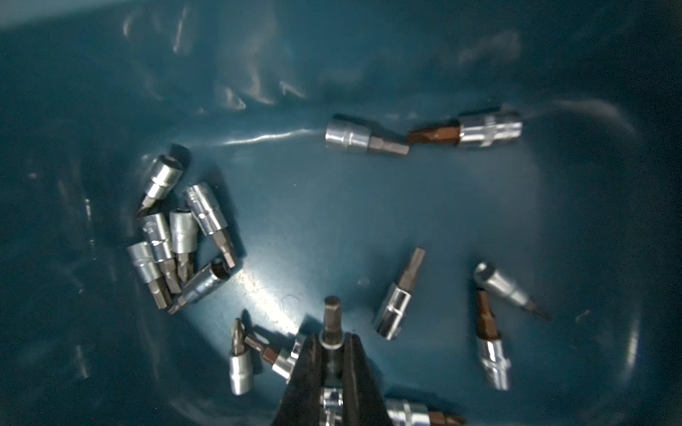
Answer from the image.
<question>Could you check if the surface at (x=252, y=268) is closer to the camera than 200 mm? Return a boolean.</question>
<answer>true</answer>
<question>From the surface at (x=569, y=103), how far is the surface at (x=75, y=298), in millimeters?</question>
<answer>~212 mm</answer>
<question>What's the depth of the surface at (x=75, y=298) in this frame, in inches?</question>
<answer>~3.9 in</answer>
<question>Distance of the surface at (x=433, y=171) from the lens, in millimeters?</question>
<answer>~103 mm</answer>
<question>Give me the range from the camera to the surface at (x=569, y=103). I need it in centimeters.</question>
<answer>~9.2 cm</answer>
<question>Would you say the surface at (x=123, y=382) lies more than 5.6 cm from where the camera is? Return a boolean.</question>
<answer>true</answer>
